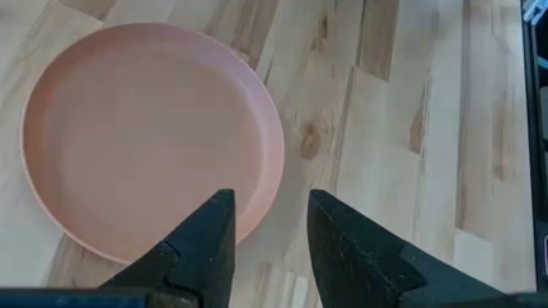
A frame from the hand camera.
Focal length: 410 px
Question: How much do the fingers need to go left or right to get in line with the terracotta plate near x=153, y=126? Use centimeters. No need to be exact. Number only. Use signs: + is left.
Answer: 8

Question: In the direction the gripper is pointing, how far off is the terracotta plate? Use centimeters. No need to be exact. Number only.
Answer: 20

